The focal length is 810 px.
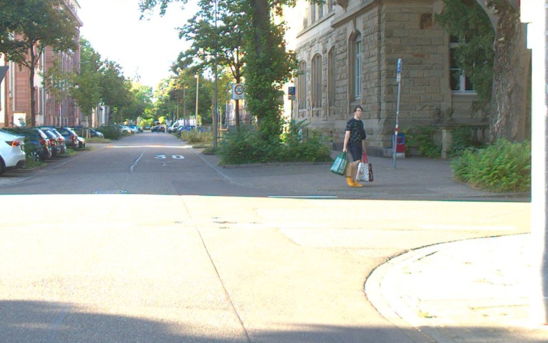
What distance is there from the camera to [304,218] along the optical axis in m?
13.5

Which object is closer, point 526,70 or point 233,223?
point 233,223

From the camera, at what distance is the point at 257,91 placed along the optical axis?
102 ft

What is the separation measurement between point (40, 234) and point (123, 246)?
66.9 inches

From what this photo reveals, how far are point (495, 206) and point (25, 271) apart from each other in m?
9.81

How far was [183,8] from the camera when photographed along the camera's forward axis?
109ft

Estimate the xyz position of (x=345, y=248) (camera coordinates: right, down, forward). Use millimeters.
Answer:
(919, 943, 10684)

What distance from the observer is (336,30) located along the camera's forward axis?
130 feet

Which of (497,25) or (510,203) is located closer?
(510,203)

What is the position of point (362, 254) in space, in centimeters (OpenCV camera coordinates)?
(109, 98, 1030)

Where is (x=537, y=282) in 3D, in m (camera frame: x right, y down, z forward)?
(2.57, 1.03, 8.27)

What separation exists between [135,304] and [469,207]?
32.5 feet

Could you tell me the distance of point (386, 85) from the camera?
3204 centimetres

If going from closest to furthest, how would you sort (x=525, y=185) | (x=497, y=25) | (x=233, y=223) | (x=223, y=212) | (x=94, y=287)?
(x=94, y=287)
(x=233, y=223)
(x=223, y=212)
(x=525, y=185)
(x=497, y=25)

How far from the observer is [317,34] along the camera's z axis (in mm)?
47777

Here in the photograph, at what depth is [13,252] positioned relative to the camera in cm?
958

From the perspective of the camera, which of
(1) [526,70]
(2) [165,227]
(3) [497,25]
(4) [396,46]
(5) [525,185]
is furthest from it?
(4) [396,46]

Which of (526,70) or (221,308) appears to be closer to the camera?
(221,308)

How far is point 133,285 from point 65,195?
10270 mm

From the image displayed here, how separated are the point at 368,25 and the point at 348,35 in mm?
3801

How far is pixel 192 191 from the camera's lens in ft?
62.3

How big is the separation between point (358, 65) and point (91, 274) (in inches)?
1191

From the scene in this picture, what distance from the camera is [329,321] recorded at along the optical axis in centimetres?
661
